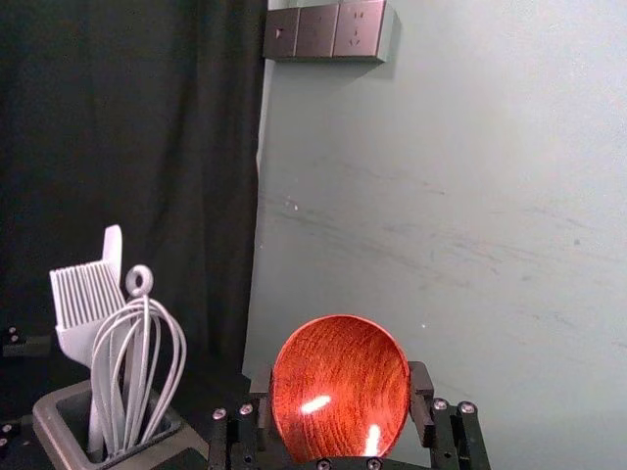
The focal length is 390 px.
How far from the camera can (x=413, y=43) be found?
637 millimetres

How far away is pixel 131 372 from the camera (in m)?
0.211

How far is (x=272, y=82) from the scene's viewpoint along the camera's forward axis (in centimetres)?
83.4

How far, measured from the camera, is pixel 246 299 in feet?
3.071

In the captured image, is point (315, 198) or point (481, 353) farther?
point (315, 198)

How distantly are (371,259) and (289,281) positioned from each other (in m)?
0.221

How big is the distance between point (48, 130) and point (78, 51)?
143 millimetres

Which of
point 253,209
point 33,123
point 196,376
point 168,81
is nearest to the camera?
point 196,376

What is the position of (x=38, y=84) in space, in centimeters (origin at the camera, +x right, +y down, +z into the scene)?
(-44.5, -24.6, 62.0)

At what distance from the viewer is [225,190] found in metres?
0.856

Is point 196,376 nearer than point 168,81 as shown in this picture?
Yes

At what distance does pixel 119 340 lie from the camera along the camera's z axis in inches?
8.10

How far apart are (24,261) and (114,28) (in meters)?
0.443

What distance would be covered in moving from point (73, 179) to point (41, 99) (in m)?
0.141

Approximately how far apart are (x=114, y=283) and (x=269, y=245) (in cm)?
67.8

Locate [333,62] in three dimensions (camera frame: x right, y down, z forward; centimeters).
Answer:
(4.0, -33.0, 73.0)

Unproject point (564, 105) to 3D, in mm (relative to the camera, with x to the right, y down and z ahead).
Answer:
(345, -179, 523)

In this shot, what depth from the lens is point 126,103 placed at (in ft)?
2.329

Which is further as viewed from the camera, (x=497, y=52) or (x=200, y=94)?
(x=200, y=94)

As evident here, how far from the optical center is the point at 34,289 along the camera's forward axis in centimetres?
68.9

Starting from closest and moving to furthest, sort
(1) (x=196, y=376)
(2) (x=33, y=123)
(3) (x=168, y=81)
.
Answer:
(1) (x=196, y=376), (2) (x=33, y=123), (3) (x=168, y=81)

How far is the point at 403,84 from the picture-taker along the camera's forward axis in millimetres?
657

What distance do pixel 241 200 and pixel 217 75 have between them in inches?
10.33
